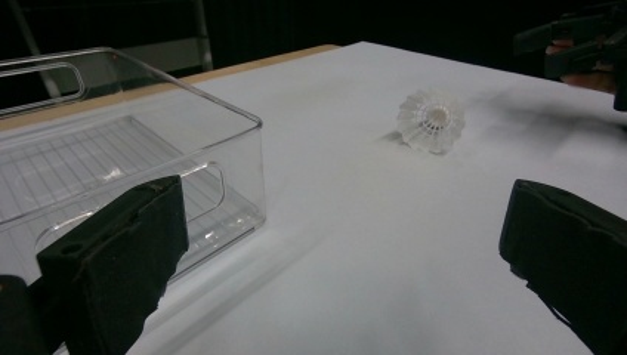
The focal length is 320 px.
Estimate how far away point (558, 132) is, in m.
0.370
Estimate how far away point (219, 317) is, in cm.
17.2
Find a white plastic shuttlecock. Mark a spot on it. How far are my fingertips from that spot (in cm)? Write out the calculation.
Where the fingertips would meet: pixel (341, 199), depth: about 11.4 cm
White plastic shuttlecock: pixel (429, 120), depth: about 31.7 cm
Ahead = object depth - fingertip depth = 31.7 - 11.4 = 20.3 cm
Right of the fingertips: about 10.5 cm
Down from the fingertips: about -6.4 cm
Total distance = sqrt(ahead^2 + right^2 + down^2) = sqrt(20.3^2 + 10.5^2 + (-6.4)^2) = 23.7 cm
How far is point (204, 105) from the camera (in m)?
0.232
